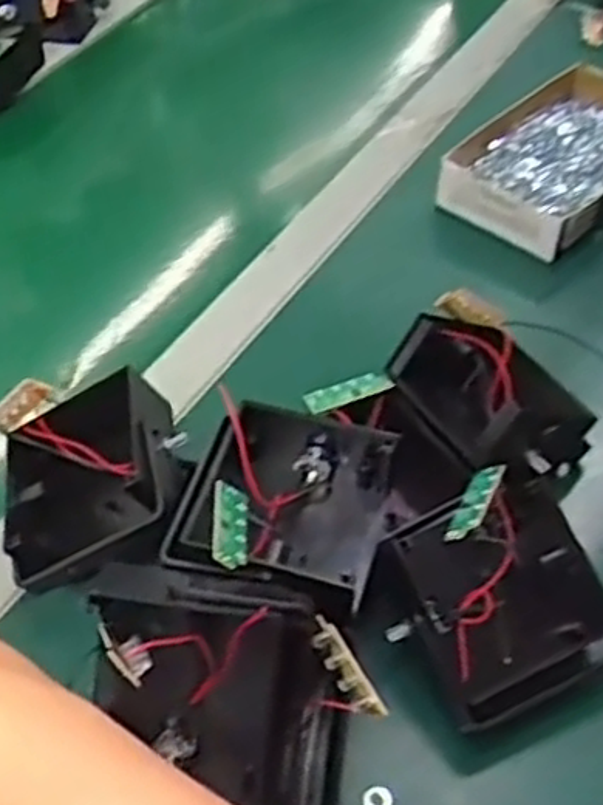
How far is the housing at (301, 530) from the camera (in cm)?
49.3
